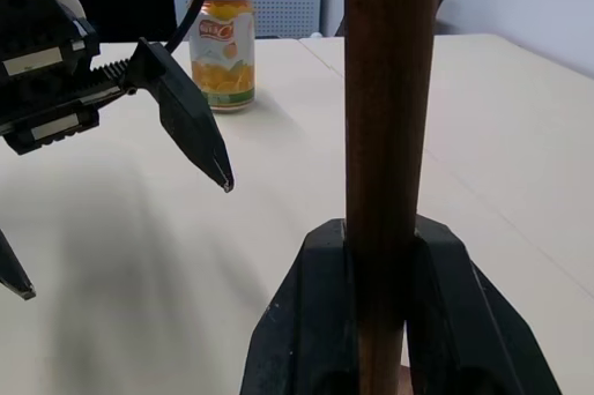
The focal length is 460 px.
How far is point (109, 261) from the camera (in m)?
0.268
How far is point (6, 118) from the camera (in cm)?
17.9
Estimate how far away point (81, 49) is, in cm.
17.6
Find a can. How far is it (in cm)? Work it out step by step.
Position in the image: (223, 34)
Endpoints: (190, 49), (253, 49)
Size in the image = 253 - 190 = 63 px
Real size ≈ 5.8 cm
Depth = focal length × real size / size in the image = 460 × 5.8 / 63 = 42.3 cm
